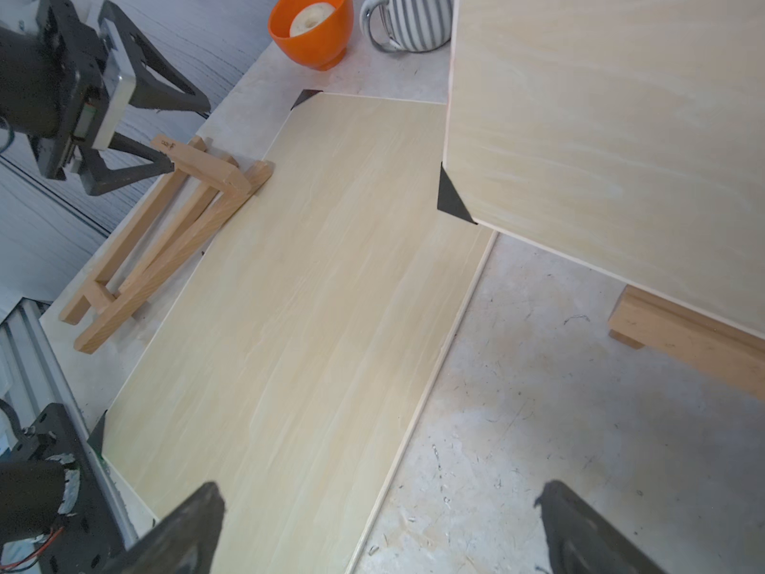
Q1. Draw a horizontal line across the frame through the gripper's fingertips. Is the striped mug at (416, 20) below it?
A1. No.

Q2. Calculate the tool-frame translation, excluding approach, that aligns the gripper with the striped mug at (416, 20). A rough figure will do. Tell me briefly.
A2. Shift 3 cm right and 19 cm up.

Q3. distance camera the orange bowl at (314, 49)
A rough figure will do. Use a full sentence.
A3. The distance from the camera to the orange bowl at (314, 49) is 38 cm.

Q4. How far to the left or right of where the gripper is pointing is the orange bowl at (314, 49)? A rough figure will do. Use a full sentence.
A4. Measured sideways from the fingers, the position of the orange bowl at (314, 49) is 9 cm left.

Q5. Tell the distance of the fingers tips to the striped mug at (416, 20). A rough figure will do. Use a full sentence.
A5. The striped mug at (416, 20) lies roughly 41 cm from the fingertips.

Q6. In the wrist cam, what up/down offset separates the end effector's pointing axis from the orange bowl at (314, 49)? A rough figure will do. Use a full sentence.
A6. Seen from the wrist camera, the orange bowl at (314, 49) sits off the gripper axis vertically, at 17 cm up.

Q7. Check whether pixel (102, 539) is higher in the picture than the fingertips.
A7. No.

